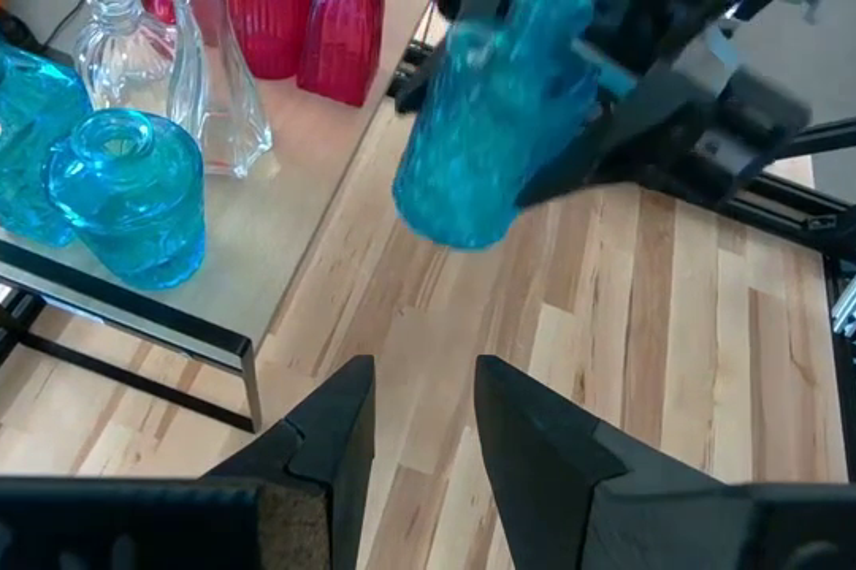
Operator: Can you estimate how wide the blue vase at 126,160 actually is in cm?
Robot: roughly 9.3 cm
